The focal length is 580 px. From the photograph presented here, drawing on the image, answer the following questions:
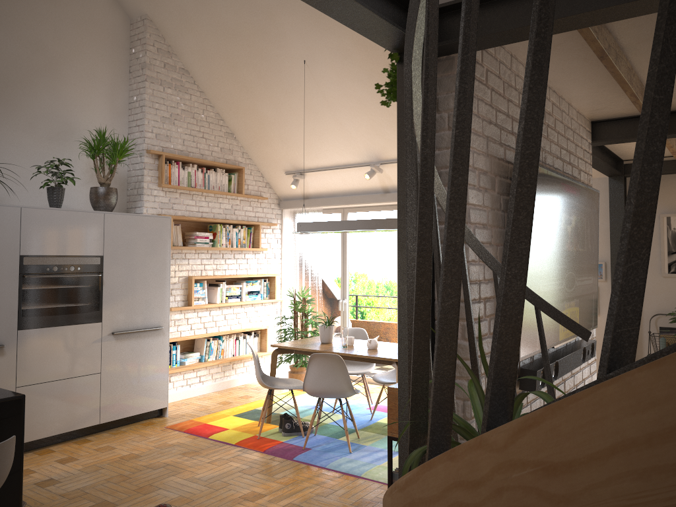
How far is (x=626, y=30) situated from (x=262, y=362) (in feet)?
20.6

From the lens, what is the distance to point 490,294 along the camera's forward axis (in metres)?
2.32

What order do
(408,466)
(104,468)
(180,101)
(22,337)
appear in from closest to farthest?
(408,466)
(104,468)
(22,337)
(180,101)

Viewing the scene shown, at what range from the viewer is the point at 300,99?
6.46m

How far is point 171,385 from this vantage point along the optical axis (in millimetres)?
6477

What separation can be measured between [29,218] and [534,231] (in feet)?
13.2

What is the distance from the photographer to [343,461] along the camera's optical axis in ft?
14.7

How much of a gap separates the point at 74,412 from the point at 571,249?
4.26 m

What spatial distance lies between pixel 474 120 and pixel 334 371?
9.79ft

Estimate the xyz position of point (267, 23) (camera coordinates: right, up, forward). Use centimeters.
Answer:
(-71, 205, 583)

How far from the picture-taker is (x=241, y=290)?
24.6 feet

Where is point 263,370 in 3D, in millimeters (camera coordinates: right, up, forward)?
(-976, -1858, 7688)

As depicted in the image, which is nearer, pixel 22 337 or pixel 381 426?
pixel 22 337

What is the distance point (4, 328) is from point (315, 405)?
309cm

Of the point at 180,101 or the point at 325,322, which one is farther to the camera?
the point at 180,101

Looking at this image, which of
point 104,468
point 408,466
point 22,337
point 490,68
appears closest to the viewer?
point 408,466

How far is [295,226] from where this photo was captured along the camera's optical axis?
790cm

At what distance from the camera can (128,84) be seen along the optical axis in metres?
6.47

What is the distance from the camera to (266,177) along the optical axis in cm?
781

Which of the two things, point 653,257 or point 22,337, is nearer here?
point 22,337

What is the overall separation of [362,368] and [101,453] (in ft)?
8.60

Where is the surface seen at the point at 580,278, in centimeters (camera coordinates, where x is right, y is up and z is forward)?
(133, -27, 321)

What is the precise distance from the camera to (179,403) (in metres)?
6.36
